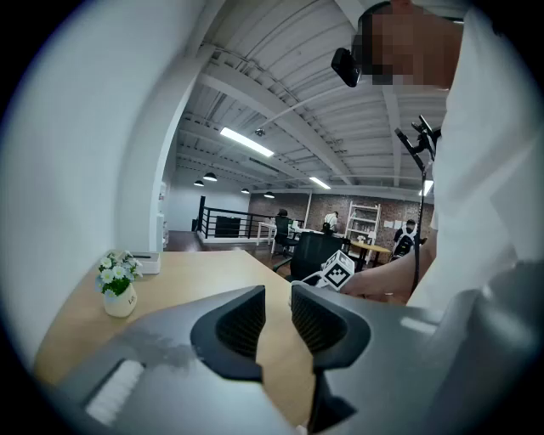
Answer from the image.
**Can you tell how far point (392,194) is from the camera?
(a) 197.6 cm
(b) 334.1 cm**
(b) 334.1 cm

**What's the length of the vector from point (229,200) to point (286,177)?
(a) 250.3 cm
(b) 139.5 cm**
(a) 250.3 cm

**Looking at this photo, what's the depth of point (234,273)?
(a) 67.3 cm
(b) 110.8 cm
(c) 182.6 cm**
(a) 67.3 cm

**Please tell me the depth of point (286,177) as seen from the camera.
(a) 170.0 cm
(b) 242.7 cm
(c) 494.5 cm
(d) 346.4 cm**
(c) 494.5 cm

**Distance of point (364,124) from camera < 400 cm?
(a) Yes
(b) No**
(a) Yes

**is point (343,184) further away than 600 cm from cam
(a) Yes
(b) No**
(b) No

